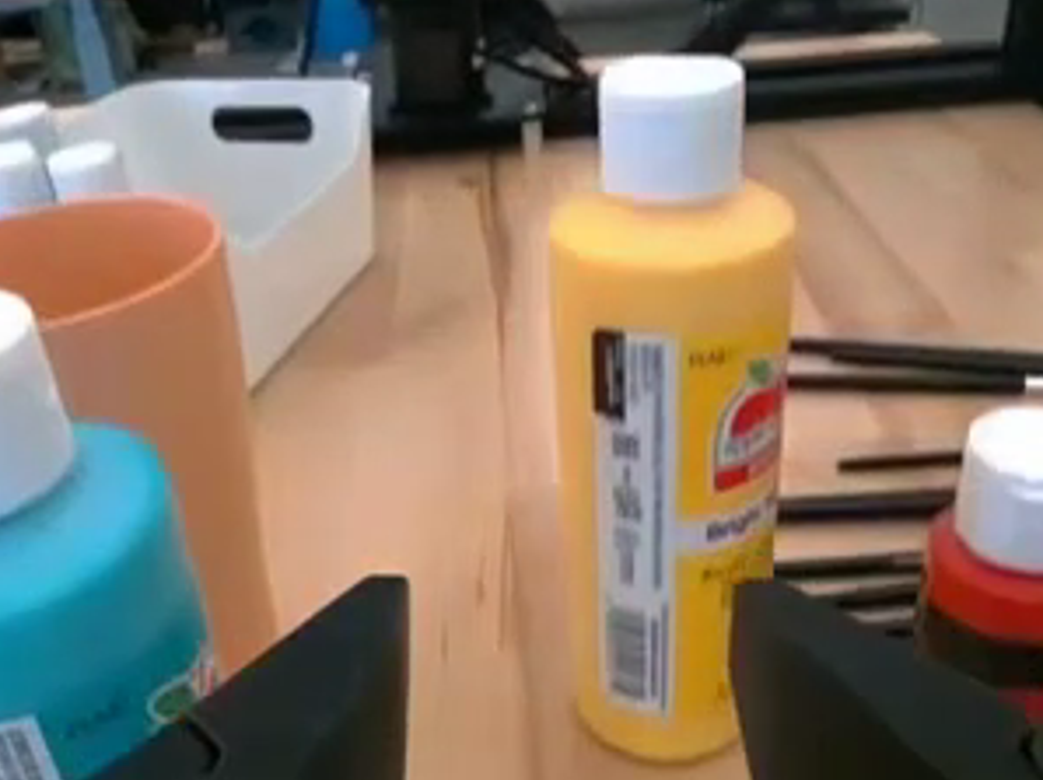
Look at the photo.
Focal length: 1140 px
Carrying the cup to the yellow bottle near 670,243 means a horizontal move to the right in the frame.
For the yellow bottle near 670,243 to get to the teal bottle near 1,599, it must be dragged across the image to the left.
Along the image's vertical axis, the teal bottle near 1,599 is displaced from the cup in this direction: down.
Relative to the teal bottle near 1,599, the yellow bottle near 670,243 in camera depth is farther.
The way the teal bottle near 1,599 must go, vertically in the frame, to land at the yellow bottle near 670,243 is up.
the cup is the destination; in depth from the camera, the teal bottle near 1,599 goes farther
